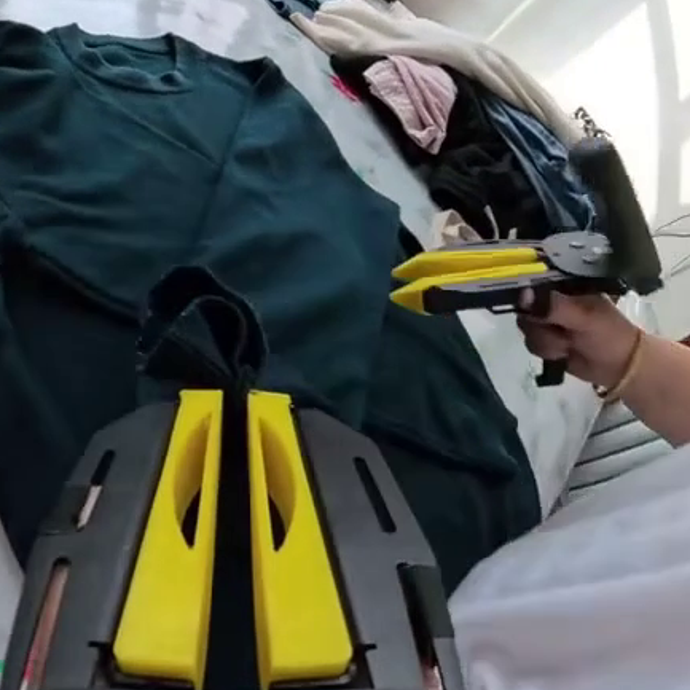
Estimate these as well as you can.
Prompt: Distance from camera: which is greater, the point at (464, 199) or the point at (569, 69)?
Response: the point at (569, 69)

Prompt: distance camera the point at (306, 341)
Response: 35.9 centimetres

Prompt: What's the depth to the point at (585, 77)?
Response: 169.5 centimetres

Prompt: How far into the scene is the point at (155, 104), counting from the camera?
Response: 39.2 centimetres

